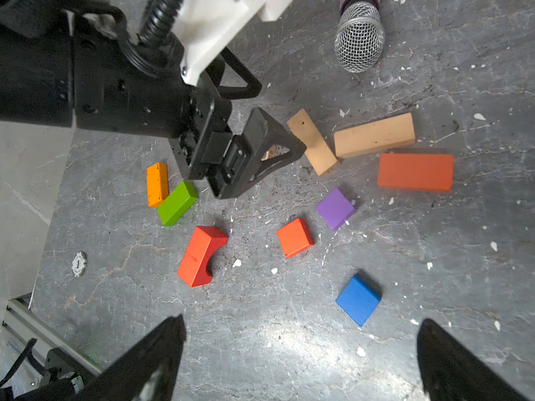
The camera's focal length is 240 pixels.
Q: Scanning the photo from left to right, which object comes up first: the red cube seen at (294, 237) or the red arch block seen at (199, 255)?
A: the red arch block
Q: Which direction, right or left, should a viewer glance to move from the red arch block seen at (199, 255) over to the blue cube seen at (358, 300) in this picture?
A: right
Q: Is the blue cube seen at (358, 300)'s pixel x-coordinate greater than half the image width?
A: yes
